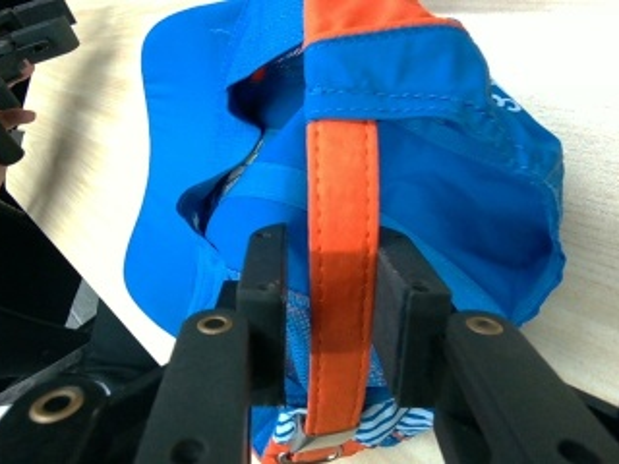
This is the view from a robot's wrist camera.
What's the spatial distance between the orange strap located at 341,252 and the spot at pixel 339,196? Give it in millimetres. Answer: Around 12 millimetres
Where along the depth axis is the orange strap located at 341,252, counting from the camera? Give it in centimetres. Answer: Around 9.2 centimetres
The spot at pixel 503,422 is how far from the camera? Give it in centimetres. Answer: Around 5.2 centimetres
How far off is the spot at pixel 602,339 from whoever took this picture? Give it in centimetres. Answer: Around 12.1 centimetres
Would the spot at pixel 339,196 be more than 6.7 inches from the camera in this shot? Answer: No
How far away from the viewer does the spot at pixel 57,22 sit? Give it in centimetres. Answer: Around 29.5 centimetres
